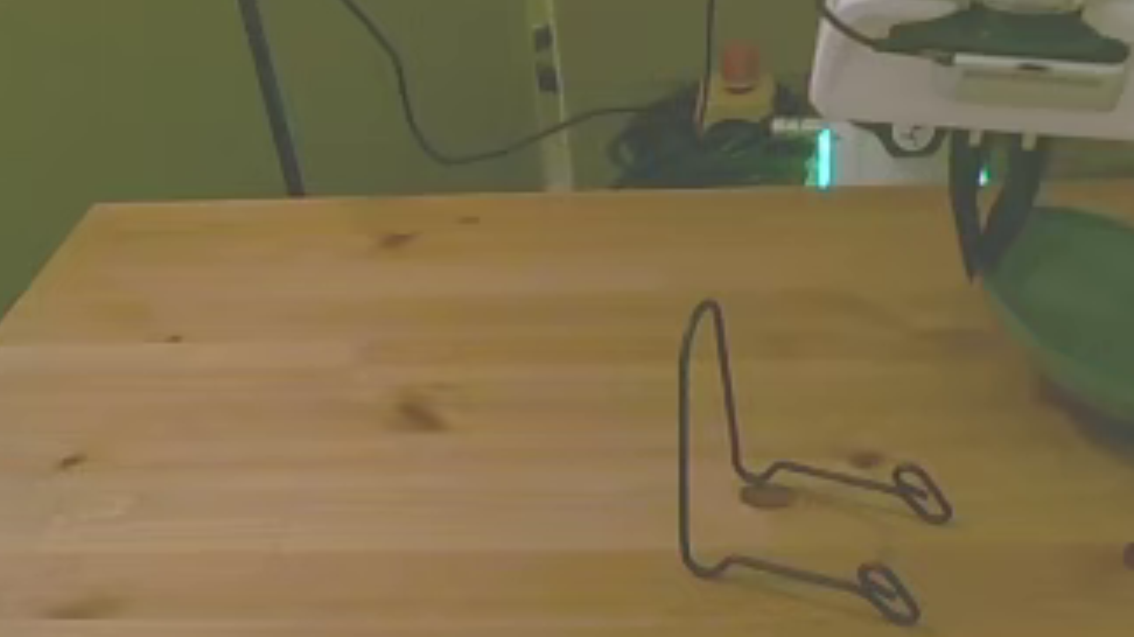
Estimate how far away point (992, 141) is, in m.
0.69
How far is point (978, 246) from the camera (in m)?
0.73
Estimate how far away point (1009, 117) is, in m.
0.68
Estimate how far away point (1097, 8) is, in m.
0.64
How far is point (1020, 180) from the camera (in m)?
0.70
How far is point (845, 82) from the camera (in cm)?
67.3
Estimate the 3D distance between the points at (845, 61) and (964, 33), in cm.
5.8
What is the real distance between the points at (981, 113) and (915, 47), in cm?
4.9
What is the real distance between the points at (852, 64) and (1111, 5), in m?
0.12
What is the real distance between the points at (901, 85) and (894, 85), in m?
0.003
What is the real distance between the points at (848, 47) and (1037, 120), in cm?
10.2
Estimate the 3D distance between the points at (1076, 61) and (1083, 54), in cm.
0.5
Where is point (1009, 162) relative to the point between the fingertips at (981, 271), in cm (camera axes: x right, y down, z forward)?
0.3, -5.5, -5.3
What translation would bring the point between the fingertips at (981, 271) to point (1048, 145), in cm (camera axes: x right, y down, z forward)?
2.1, -6.3, -6.1
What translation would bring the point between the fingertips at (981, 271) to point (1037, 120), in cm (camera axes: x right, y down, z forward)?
1.2, -7.4, -7.7
